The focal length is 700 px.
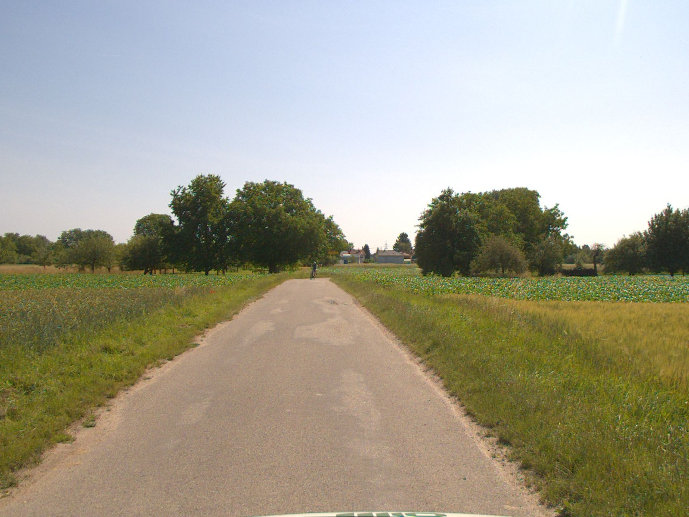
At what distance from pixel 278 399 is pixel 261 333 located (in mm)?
6653

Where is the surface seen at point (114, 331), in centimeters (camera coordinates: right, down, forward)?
(-434, 132, 1320)

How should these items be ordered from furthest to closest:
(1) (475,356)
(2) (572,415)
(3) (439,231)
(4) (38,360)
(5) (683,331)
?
(3) (439,231) → (5) (683,331) → (4) (38,360) → (1) (475,356) → (2) (572,415)

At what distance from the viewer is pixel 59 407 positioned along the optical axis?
22.8 feet

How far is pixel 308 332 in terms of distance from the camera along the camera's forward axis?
14286mm

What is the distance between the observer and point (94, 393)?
780cm

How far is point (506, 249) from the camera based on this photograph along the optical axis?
241 feet

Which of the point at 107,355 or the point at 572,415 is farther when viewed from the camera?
the point at 107,355

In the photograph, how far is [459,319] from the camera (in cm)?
1336

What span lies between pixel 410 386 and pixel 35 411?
4149 mm

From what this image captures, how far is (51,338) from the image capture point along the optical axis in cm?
1151

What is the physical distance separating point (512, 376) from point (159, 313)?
39.5ft

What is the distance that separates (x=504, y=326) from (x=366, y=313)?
7783 mm

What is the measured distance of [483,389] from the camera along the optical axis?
7481mm

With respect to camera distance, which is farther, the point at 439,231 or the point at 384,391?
the point at 439,231

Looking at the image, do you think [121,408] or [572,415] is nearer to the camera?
[572,415]

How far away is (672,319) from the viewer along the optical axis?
15.4m

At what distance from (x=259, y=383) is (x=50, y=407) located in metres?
2.42

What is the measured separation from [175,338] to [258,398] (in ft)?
18.5

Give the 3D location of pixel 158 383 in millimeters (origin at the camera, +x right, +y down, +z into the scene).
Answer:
(-2375, 1519, 8909)

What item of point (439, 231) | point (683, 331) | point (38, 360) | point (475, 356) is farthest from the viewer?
point (439, 231)

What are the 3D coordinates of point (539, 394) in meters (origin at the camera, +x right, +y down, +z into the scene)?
(1.87, 1.24, 6.66)

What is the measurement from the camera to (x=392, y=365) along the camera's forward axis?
9.97 m
